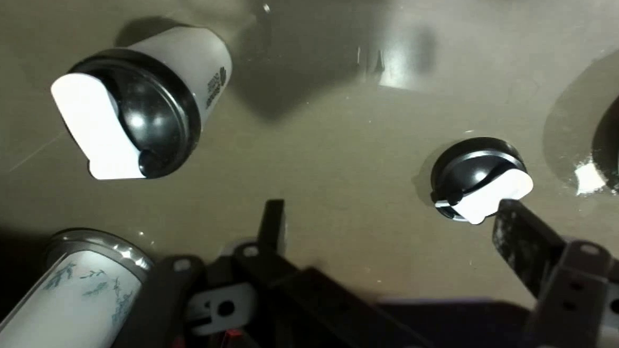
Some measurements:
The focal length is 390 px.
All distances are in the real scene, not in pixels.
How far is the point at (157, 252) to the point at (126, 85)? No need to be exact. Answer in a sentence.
Going straight from the point at (157, 252) to the point at (126, 85) covers 38 centimetres.

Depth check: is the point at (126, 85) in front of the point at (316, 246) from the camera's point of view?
yes

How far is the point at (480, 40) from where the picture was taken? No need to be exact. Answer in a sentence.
The estimated depth of the point at (480, 40) from the camera is 35 centimetres.

